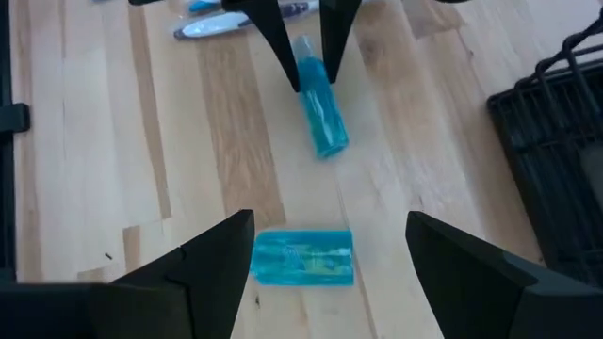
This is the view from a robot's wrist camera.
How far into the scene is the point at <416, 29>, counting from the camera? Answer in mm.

241

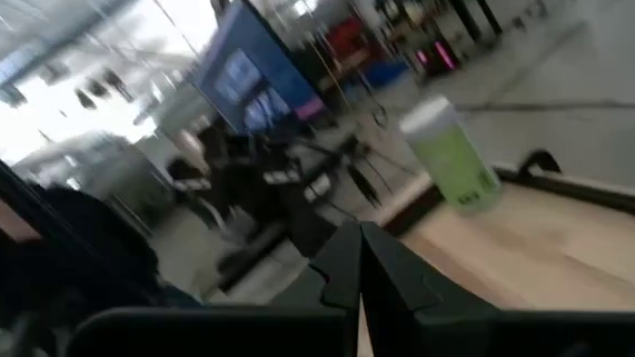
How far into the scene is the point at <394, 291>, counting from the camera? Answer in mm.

69

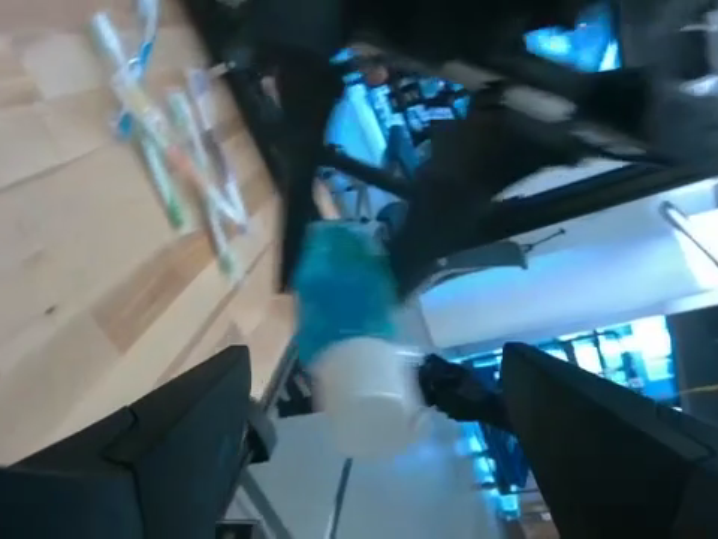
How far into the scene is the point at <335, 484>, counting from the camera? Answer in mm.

2403

